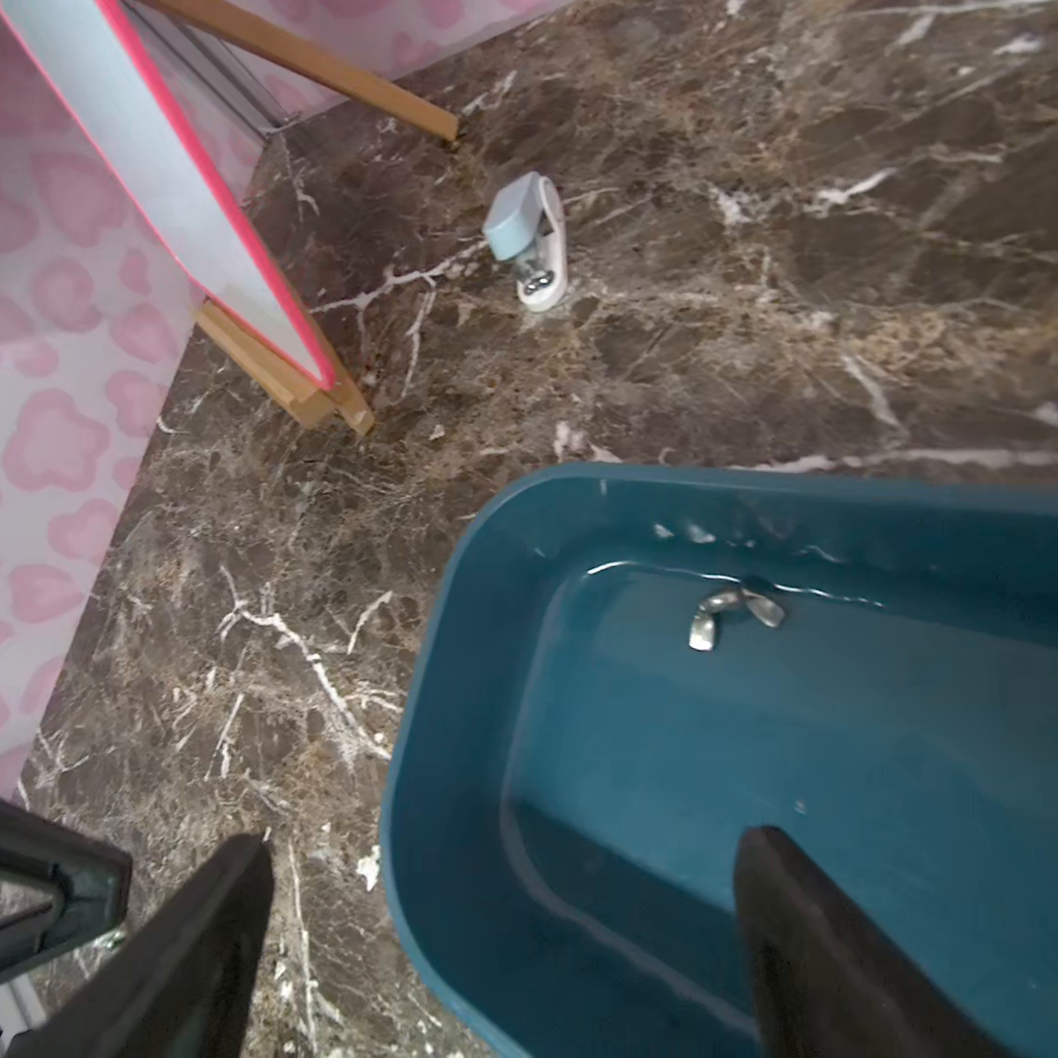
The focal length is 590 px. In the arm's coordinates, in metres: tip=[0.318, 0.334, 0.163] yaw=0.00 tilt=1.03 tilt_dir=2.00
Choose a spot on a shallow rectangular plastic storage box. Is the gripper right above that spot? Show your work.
Shallow rectangular plastic storage box: pixel (1030, 718)
Going straight down, the gripper lands at: (731, 846)
Error right in the image ≈ 0.088 m
Error up in the image ≈ 0.034 m
Image right, in the arm's axes = (cos(yaw), sin(yaw)) = (cos(0.00), sin(0.00)) = (1.000, 0.000)
Image up, in the arm's axes = (-sin(yaw), cos(yaw)) = (0.000, 1.000)
Move = error right · image right + error up · image up = 0.088 · (1.000, 0.000) + 0.034 · (0.000, 1.000) = (0.088, 0.034) m
Goal = tip + move = (0.318, 0.334) + (0.088, 0.034) = (0.406, 0.368) m
Distance to move = √(0.088² + 0.034²) = 0.094 m
Lined up (within 0.02 m)? 0.094 ≥ 0.02, so no
